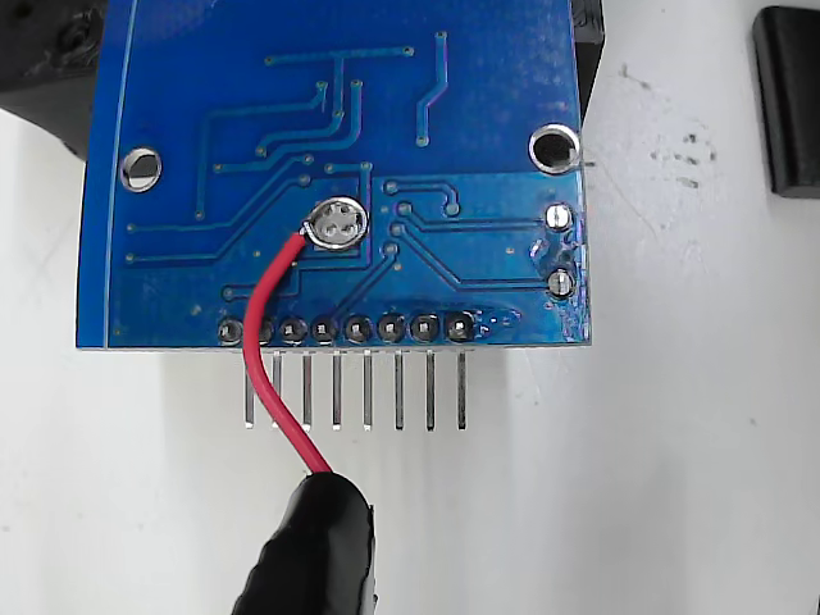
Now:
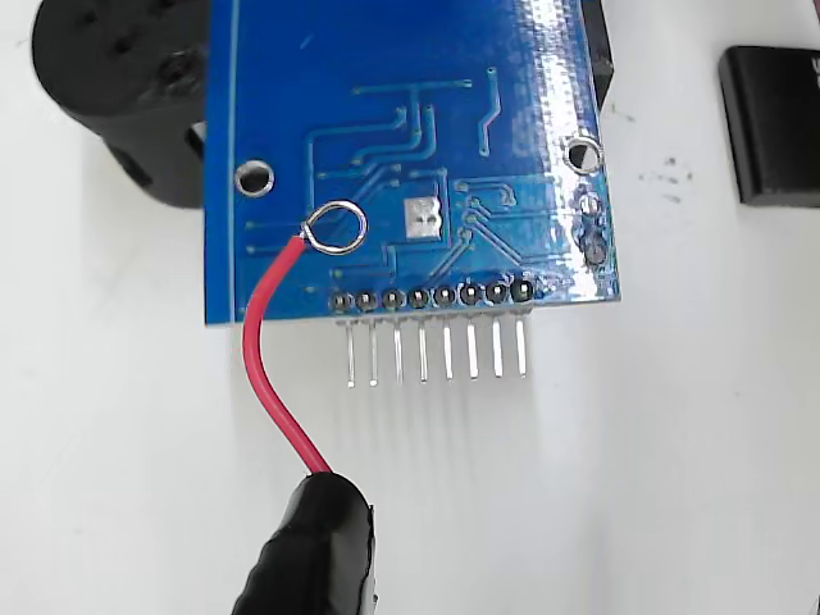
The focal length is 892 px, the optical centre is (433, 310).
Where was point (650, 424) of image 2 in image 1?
[643, 456]
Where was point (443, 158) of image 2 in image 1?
[369, 148]
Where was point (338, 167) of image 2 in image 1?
[241, 158]
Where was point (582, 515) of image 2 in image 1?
[554, 558]
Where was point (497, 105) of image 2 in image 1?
[444, 80]
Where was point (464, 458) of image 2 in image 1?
[420, 482]
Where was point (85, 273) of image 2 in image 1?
[18, 247]
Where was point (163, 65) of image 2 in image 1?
[62, 31]
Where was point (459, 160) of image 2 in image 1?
[389, 152]
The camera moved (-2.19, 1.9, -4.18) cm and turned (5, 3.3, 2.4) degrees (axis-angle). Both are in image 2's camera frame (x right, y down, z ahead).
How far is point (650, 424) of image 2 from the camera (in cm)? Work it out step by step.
Match in image 1: (643, 456)
Lens distortion: too large to triangulate
Depth ≈ 25.1 cm
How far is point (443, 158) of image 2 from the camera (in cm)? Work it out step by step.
Match in image 1: (369, 148)
Lens distortion: small
Without the rotation = (369, 148) rotated by (-5, -3.3, -2.4) degrees = (313, 230)
Parallax in x = 313 − 443 = -130 px
Pixels from centre = 313 − 433 = -120 px
Depth = (focal length × move right − pixels from centre × move ahead) ÷ parallax = (892 × (-2.19) − (-120) × (-4.18)) ÷ (-130) = (-1953.48 − 501.6) ÷ (-130) = -2455.08 ÷ (-130) = 18.9 cm
